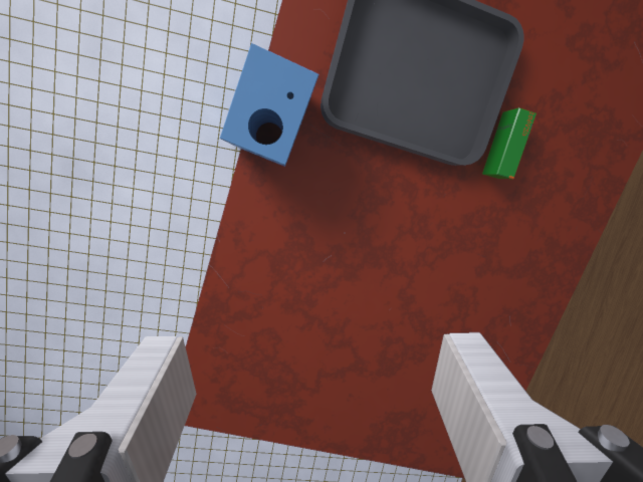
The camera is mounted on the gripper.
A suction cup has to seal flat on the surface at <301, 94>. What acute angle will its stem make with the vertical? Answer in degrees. 0
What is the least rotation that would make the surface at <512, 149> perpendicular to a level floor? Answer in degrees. 89
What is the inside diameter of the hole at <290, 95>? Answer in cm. 0.5
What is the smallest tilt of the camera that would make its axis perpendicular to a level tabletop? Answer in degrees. 14
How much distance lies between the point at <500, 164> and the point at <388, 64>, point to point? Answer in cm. 12.9
